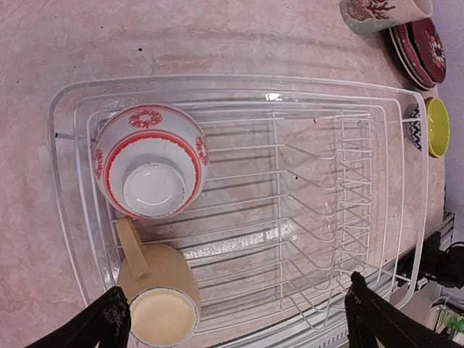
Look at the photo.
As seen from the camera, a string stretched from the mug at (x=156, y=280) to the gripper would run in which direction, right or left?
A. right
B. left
A.
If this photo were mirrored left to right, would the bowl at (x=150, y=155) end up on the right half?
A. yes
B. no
A.
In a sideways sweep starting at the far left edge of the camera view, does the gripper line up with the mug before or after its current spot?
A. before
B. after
A.
